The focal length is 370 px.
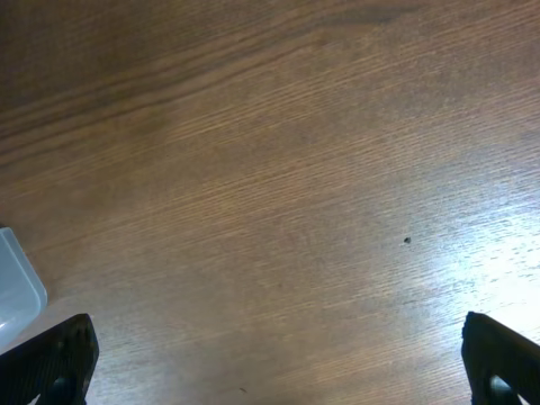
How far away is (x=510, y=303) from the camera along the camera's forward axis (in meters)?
0.267

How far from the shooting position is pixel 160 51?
0.820 feet

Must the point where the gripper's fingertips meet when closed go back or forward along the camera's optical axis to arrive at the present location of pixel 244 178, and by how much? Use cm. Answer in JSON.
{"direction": "forward", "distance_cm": 16.8}

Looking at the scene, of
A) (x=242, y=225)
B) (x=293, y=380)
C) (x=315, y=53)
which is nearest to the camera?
(x=315, y=53)

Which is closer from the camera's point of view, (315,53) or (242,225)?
(315,53)

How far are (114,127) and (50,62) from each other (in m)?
0.063

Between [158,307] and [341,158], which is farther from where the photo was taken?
[158,307]

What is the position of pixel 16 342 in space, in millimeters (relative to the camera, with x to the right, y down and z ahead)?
(-212, 117, 303)

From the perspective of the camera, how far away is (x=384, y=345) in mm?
280

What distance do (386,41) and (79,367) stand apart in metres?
0.244

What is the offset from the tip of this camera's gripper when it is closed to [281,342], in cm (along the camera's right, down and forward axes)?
(0.9, 7.5, 19.0)

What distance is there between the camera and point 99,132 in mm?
263

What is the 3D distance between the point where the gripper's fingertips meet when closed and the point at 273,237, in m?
0.175

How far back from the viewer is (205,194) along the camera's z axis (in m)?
0.267

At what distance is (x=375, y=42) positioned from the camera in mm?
240

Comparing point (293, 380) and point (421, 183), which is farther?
point (293, 380)

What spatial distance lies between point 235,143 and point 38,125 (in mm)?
146

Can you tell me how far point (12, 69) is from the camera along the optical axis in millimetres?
259

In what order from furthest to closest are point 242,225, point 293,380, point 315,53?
1. point 293,380
2. point 242,225
3. point 315,53

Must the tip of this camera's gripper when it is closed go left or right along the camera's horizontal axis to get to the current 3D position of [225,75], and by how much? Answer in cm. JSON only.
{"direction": "left", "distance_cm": 3.1}

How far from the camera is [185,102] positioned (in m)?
0.255

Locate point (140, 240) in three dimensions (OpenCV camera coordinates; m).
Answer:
(-0.098, 0.029, 0.277)

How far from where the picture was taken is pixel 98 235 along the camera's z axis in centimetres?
27.9

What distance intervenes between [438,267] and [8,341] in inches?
13.56

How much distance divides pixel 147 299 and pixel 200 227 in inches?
2.91

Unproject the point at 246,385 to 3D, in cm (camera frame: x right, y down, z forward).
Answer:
(-1.9, 14.8, 29.4)

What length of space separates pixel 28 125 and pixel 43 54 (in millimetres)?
52
